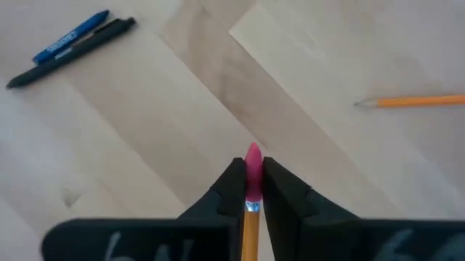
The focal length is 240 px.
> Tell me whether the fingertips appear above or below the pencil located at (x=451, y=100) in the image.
below
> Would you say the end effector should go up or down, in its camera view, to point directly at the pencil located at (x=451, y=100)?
up
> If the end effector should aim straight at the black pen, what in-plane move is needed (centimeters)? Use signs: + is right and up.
(-11.5, +6.9)
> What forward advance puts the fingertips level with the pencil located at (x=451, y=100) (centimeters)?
9.4
